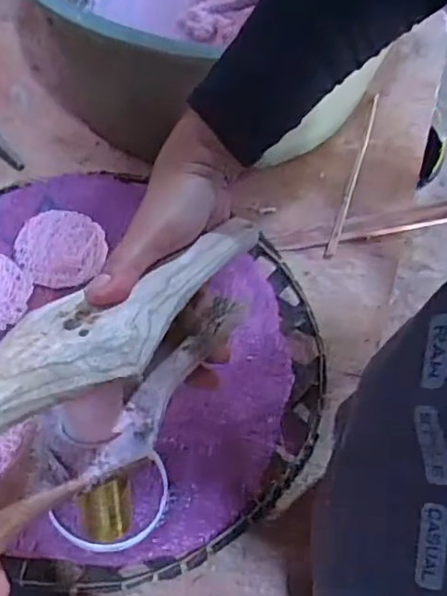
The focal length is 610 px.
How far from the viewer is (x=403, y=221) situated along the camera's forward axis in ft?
1.951

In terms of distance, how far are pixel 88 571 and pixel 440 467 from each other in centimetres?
24.3

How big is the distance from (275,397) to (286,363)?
0.033 meters

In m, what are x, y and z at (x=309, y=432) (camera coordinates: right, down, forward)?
(0.066, 0.107, 0.470)

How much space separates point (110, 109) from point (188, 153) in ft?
1.139

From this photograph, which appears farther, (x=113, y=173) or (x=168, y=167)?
(x=113, y=173)

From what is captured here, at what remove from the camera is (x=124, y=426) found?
319 millimetres

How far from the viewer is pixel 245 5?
1.907ft

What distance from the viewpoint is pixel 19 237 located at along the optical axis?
545mm

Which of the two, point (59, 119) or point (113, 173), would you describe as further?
point (59, 119)

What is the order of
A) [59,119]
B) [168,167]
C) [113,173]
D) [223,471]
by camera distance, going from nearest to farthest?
[168,167], [223,471], [113,173], [59,119]

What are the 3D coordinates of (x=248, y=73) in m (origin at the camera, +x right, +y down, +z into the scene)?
(0.012, -0.125, 0.364)

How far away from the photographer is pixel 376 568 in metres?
0.302

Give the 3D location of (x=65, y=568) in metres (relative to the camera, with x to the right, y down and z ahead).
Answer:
(-0.108, 0.186, 0.390)

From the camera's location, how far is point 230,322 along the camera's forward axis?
1.314 feet

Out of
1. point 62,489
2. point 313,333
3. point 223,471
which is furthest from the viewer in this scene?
point 313,333

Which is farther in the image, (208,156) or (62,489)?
(208,156)

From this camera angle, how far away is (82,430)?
0.313 meters

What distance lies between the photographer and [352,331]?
541 millimetres

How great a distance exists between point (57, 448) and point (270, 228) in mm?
345

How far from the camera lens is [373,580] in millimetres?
300

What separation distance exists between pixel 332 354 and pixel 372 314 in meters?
0.057

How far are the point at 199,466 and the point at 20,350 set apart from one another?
22.4cm
